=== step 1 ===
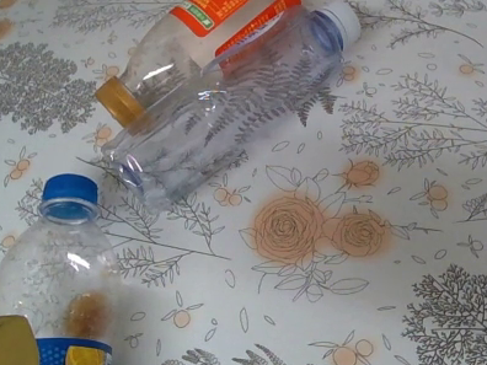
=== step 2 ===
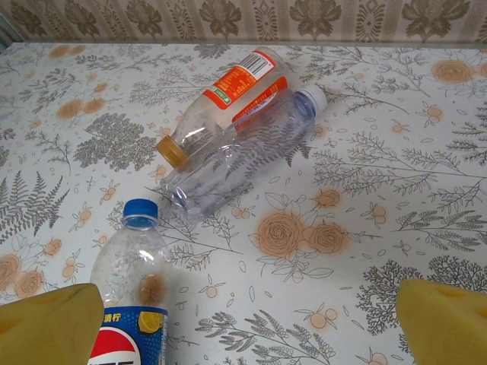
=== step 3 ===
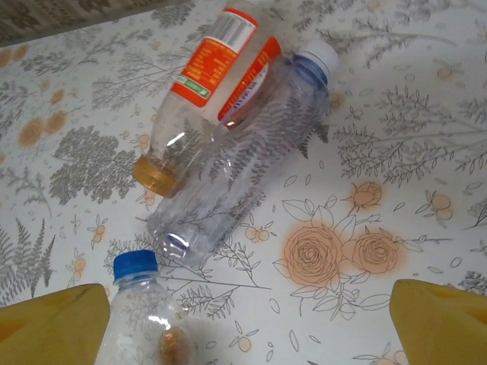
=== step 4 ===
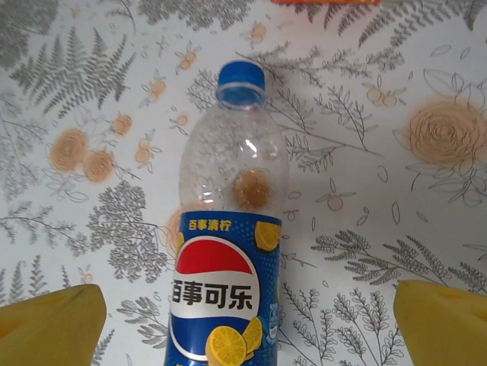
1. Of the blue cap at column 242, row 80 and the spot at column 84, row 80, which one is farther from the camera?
spot at column 84, row 80
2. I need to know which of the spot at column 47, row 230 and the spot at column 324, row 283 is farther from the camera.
spot at column 47, row 230
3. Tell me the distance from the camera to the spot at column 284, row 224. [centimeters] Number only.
19.1
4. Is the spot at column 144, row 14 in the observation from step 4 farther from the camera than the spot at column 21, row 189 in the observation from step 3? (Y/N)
N
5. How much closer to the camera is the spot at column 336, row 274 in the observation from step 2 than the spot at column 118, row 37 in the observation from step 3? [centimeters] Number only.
12.1
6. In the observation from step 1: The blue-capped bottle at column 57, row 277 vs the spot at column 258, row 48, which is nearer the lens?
blue-capped bottle at column 57, row 277
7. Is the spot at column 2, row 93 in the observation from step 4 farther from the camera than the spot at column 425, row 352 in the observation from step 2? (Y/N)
Y
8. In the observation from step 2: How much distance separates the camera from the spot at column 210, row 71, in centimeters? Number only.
41.3
